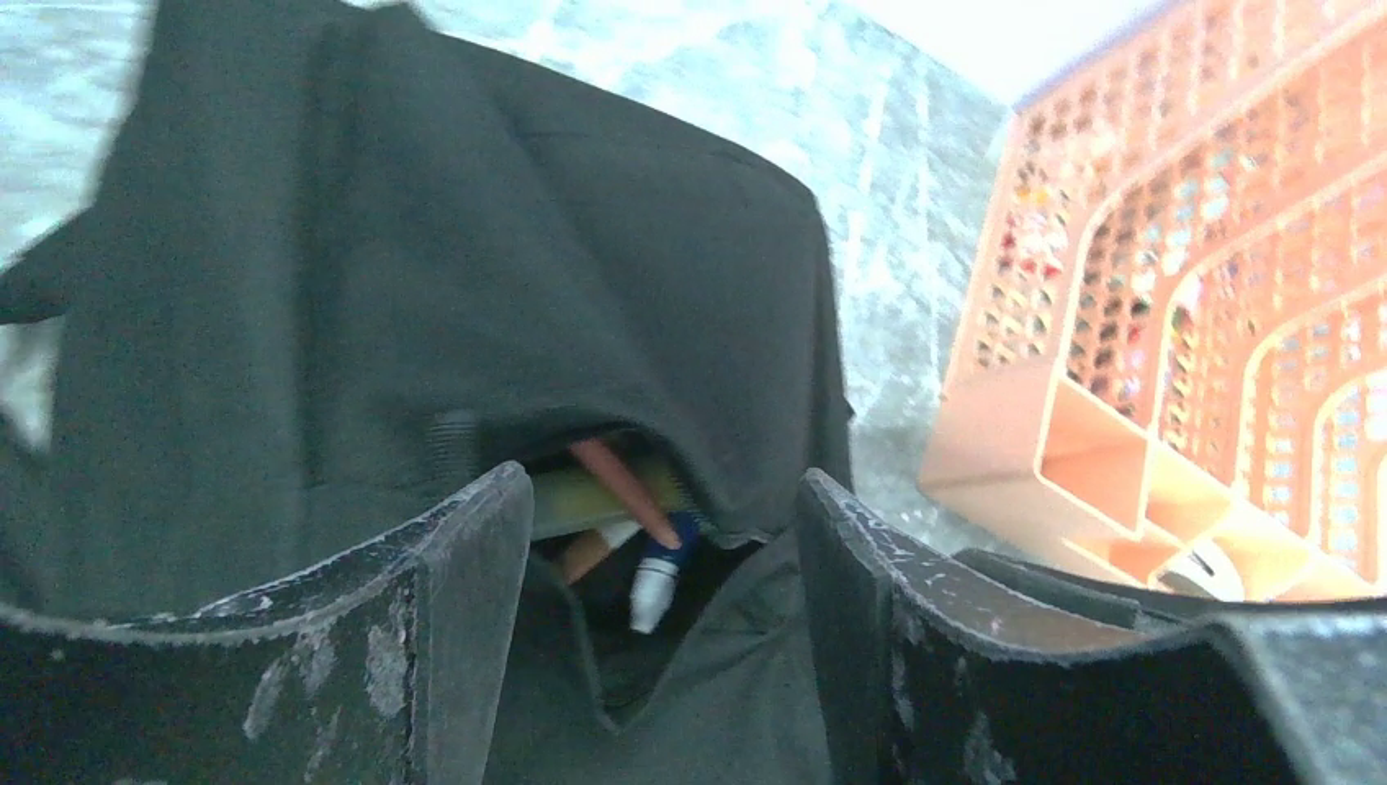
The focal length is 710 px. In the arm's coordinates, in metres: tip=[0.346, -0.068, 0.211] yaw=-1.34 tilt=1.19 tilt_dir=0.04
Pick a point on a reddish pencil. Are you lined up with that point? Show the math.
Reddish pencil: at (630, 493)
Going straight down, the gripper lands at: (489, 535)
Error right in the image ≈ 0.031 m
Error up in the image ≈ 0.011 m
Image right, in the arm's axes = (cos(yaw), sin(yaw)) = (cos(-1.34), sin(-1.34)) = (0.229, -0.973)
Image up, in the arm's axes = (-sin(yaw), cos(yaw)) = (0.973, 0.229)
Move = error right × image right + error up × image up = 0.031 × (0.229, -0.973) + 0.011 × (0.973, 0.229) = (0.018, -0.028) m
Goal = tip + move = (0.346, -0.068) + (0.018, -0.028) = (0.364, -0.096) m
Distance to move = √(0.018² + (-0.028)²) = 0.033 m
Lined up (within 0.02 m)? 0.033 ≥ 0.02, so no
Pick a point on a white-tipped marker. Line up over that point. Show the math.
White-tipped marker: at (655, 594)
Going straight down, the gripper lands at: (489, 535)
Error right in the image ≈ 0.049 m
Error up in the image ≈ -0.024 m
Image right, in the arm's axes = (cos(yaw), sin(yaw)) = (cos(-1.34), sin(-1.34)) = (0.229, -0.973)
Image up, in the arm's axes = (-sin(yaw), cos(yaw)) = (0.973, 0.229)
Move = error right × image right + error up × image up = 0.049 × (0.229, -0.973) + (-0.024) × (0.973, 0.229) = (-0.012, -0.053) m
Goal = tip + move = (0.346, -0.068) + (-0.012, -0.053) = (0.334, -0.121) m
Distance to move = √((-0.012)² + (-0.053)²) = 0.054 m
Already lined up (within 0.02 m)? 0.054 ≥ 0.02, so no
